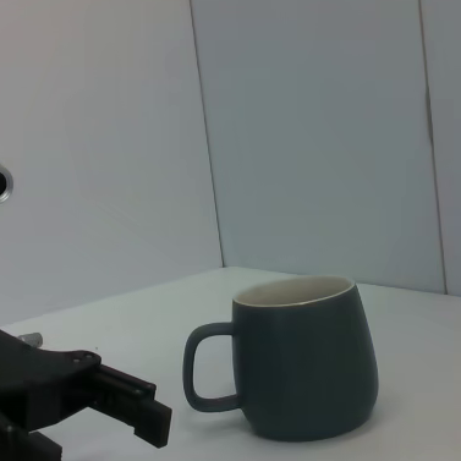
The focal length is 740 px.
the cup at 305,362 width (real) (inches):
5
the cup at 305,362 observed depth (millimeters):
464
